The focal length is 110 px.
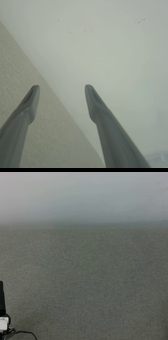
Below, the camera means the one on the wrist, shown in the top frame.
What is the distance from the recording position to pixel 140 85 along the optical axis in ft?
2.520

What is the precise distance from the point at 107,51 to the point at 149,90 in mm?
394

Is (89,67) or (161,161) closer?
(89,67)

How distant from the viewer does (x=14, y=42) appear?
36.2 cm

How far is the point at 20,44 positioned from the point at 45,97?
0.373 meters

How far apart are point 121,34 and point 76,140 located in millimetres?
550

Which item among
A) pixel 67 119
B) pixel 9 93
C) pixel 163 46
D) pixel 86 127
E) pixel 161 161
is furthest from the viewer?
pixel 161 161

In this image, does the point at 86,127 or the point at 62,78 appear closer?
the point at 62,78

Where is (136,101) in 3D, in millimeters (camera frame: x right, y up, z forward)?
(348, -118, 827)

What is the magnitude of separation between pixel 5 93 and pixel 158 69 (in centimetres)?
79.8

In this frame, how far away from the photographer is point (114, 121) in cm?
7.2

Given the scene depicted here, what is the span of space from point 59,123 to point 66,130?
0.049 meters

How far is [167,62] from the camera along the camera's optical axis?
0.720 meters

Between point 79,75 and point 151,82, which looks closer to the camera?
point 79,75

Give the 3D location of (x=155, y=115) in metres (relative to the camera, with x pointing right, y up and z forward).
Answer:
(0.513, -0.225, 0.907)

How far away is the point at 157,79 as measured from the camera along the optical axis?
76.7 cm

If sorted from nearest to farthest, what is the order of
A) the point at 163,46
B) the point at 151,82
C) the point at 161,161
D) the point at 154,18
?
the point at 154,18
the point at 163,46
the point at 151,82
the point at 161,161

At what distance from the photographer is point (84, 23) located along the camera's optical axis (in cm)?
55.6

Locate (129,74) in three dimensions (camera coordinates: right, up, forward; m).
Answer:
(0.266, 0.060, 0.721)

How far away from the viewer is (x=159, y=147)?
1.101 m

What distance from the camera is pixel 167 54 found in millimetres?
696

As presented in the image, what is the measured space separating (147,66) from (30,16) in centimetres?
70.1

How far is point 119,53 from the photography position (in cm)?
65.5
